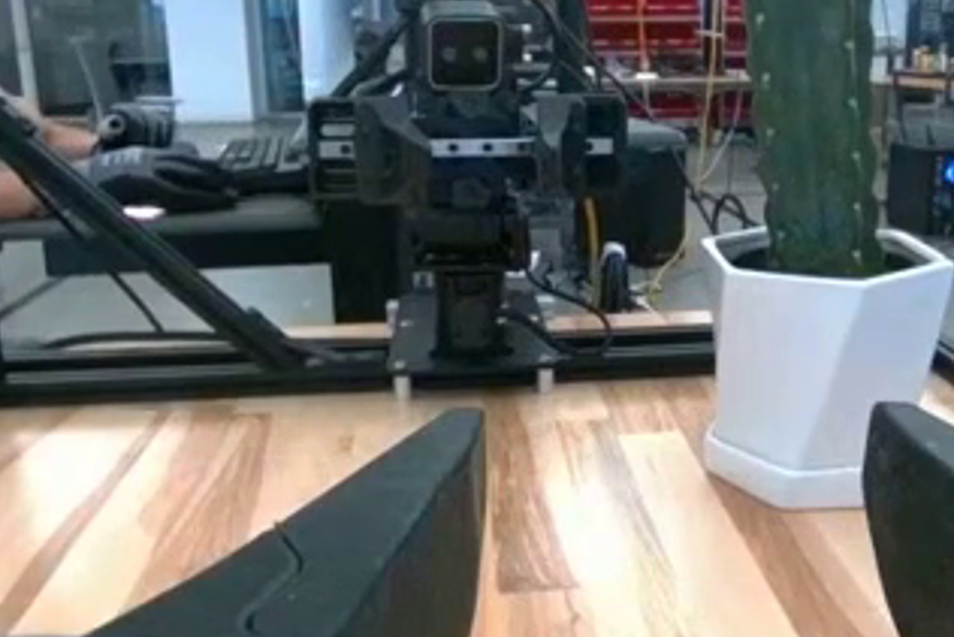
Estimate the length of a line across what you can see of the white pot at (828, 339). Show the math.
Actual size ≈ 12.9 cm
Opposite edges: (717, 368), (928, 368)
Apparent size = 928 - 717 = 211 px
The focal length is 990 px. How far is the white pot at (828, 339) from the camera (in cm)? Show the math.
Depth = focal length * actual size / apparent size = 990 * 12.9 / 211 = 60.5 cm
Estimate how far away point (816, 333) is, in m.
0.567
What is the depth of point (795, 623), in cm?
49.0
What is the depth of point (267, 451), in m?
0.668
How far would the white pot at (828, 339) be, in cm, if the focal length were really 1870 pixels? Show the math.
Depth = focal length * actual size / apparent size = 1870 * 12.9 / 211 = 114.3 cm
